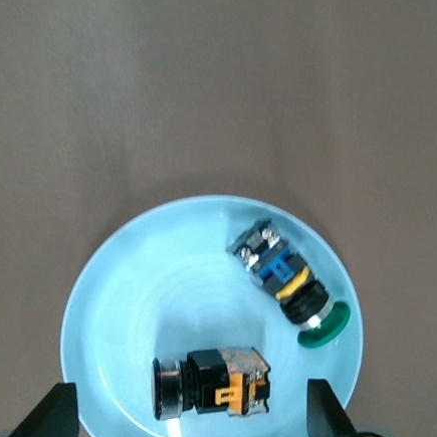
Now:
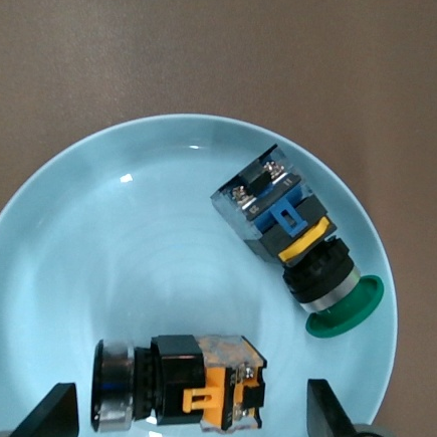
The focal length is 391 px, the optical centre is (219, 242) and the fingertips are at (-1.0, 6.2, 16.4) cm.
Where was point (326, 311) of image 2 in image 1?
[311, 330]
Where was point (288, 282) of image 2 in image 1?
[283, 310]
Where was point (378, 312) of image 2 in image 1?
[348, 328]
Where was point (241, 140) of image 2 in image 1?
[245, 210]
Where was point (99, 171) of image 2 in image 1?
[146, 236]
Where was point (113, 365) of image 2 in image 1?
[167, 375]
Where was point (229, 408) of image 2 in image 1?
[246, 400]
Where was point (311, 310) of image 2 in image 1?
[300, 329]
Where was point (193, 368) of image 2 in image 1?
[220, 374]
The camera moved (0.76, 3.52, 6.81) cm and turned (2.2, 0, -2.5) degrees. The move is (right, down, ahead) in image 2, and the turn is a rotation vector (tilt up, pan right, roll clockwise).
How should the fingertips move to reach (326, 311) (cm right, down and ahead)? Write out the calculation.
Same point in image 1: (311, 330)
Lens distortion: small
With the camera's turn undone = (311, 330) rotated by (-2.2, 0, 2.5) degrees = (308, 350)
Shift in y = 350 - 311 = 39 px
Pixels from centre = 350 - 242 = 108 px
Depth = (focal length · move down - pixels from centre · move ahead) / shift = (391 · 3.52 - 108 · 6.81) / 39 = (1376.32 - 735.48) / 39 = 640.84 / 39 = 16.4 cm
Right of the camera = (x - centre x) · depth / focal length = (326 - 219) · 16.4 / 391 = 4.5 cm
Down from the camera = (y - centre y) · depth / focal length = (311 - 242) · 16.4 / 391 = 2.9 cm
From the fingertips = (right, down, depth) - fingertips = (4.5, 2.9, 16.4) - (-1.0, 6.2, 16.4) = (5.5, -3.3, 0.0) cm
Between the fingers? no
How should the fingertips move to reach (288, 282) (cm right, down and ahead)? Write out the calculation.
Same point in image 1: (283, 310)
Lens distortion: small
With the camera's turn undone = (283, 310) rotated by (-2.2, 0, 2.5) degrees = (280, 328)
Shift in y = 328 - 282 = 46 px
Pixels from centre = 328 - 242 = 86 px
Depth = (focal length · move down - pixels from centre · move ahead) / shift = (391 · 3.52 - 86 · 6.81) / 46 = (1376.32 - 585.66) / 46 = 790.66 / 46 = 17.2 cm
Right of the camera = (x - centre x) · depth / focal length = (288 - 219) · 17.2 / 391 = 3.0 cm
Down from the camera = (y - centre y) · depth / focal length = (282 - 242) · 17.2 / 391 = 1.8 cm
From the fingertips = (right, down, depth) - fingertips = (3.0, 1.8, 17.2) - (-1.0, 6.2, 16.4) = (4.0, -4.4, 0.8) cm
Between the fingers? no
